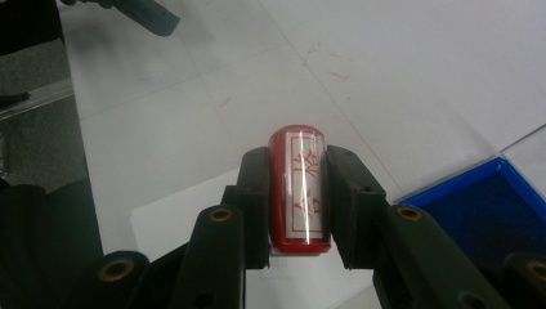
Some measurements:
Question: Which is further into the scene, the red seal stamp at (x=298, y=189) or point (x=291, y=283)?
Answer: Point (x=291, y=283)

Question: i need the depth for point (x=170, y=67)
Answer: 10.1 inches

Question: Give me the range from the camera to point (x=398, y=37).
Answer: 10.5 inches

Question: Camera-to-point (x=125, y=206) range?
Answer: 7.7 inches

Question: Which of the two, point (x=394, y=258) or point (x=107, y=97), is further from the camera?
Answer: Point (x=107, y=97)

